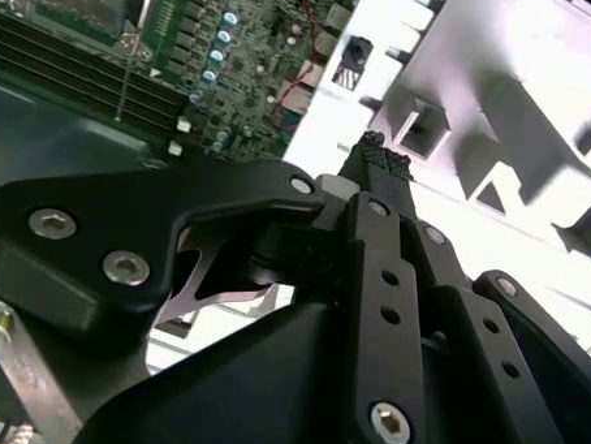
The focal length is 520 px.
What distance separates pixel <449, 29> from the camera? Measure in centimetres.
33.1 centimetres

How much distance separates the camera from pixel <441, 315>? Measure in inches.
3.9 inches

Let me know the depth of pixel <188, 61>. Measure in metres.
0.347 metres

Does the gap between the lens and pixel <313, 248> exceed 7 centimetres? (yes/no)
yes

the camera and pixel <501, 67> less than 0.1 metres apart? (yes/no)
no

